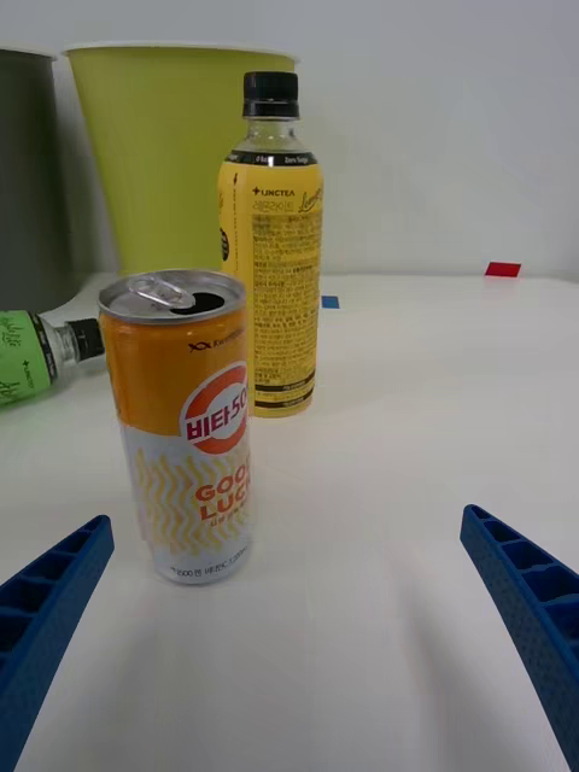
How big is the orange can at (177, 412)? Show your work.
True span ≈ 13.9 cm
Opposite edges: (170, 270), (187, 583)
Apparent span = √((187 − 170)² + (583 − 270)²) = 313 px
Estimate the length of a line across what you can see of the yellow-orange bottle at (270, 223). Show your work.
True span ≈ 20.5 cm
Opposite edges: (270, 72), (270, 416)
Apparent span = 416 − 72 = 344 px
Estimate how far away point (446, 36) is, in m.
0.489
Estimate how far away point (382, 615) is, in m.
0.208
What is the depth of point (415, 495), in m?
0.274
